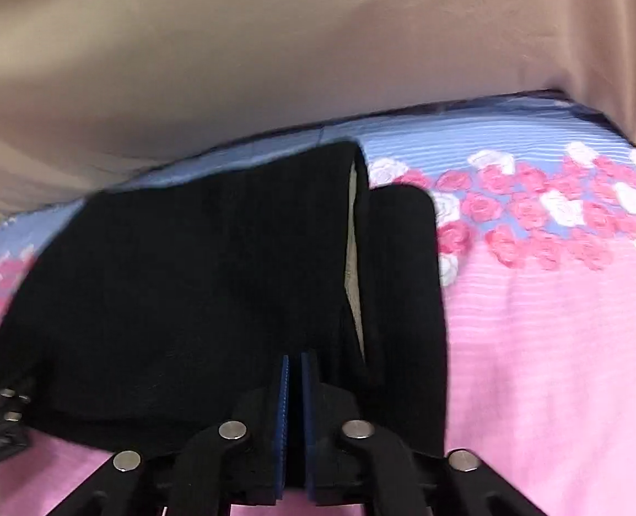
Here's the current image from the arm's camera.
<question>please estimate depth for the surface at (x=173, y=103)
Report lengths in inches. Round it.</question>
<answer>10 in</answer>
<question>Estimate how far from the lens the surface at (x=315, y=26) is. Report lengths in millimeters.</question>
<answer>200 mm</answer>
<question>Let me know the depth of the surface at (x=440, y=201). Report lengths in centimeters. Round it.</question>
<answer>23 cm</answer>
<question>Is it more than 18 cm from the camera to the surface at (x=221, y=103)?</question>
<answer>Yes</answer>
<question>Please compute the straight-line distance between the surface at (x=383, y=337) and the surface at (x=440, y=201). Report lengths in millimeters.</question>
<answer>133 mm</answer>
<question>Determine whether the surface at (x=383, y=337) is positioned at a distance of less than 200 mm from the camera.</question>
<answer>Yes</answer>
